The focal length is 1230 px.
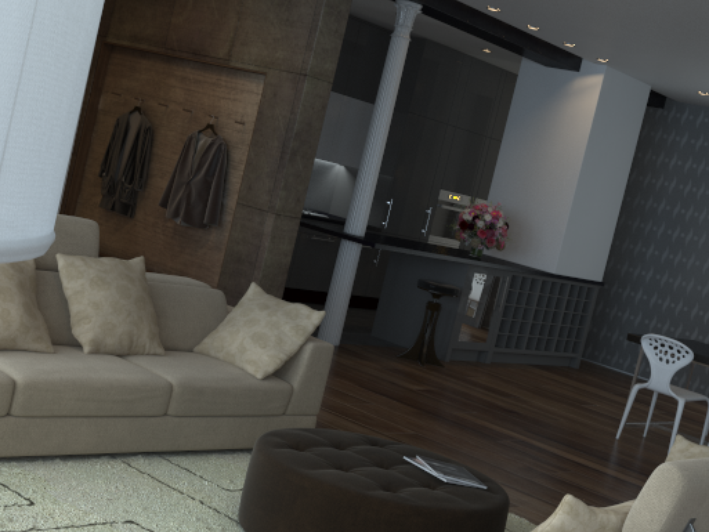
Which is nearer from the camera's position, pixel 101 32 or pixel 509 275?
pixel 101 32

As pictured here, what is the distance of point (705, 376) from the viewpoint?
494 inches

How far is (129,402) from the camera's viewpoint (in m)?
5.34

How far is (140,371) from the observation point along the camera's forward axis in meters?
5.51

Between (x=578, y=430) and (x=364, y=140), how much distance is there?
17.6 ft

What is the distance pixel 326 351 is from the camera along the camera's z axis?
6.21 m

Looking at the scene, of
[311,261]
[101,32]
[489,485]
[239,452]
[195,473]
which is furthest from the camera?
[311,261]

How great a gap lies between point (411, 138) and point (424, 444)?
652cm

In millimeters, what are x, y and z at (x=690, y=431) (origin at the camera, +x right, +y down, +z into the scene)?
(2807, 1389, 10055)

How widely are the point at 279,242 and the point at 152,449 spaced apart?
3569 millimetres

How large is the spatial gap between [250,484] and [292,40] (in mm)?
4805

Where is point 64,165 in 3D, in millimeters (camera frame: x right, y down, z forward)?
(-237, -83, 1031)

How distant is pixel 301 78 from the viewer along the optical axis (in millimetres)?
8783

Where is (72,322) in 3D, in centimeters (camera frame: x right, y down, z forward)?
(-126, 25, 561)

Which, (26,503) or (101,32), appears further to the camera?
(101,32)

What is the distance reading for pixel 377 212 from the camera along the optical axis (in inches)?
523

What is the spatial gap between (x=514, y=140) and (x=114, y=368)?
7477 mm

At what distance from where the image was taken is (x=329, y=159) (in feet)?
42.7

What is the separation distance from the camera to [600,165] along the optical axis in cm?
1192

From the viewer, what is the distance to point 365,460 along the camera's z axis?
4.92 meters

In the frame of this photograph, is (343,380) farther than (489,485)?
Yes

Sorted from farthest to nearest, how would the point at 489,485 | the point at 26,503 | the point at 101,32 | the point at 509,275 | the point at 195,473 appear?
the point at 509,275 > the point at 101,32 > the point at 195,473 > the point at 489,485 > the point at 26,503

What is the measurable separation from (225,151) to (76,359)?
4.09 m
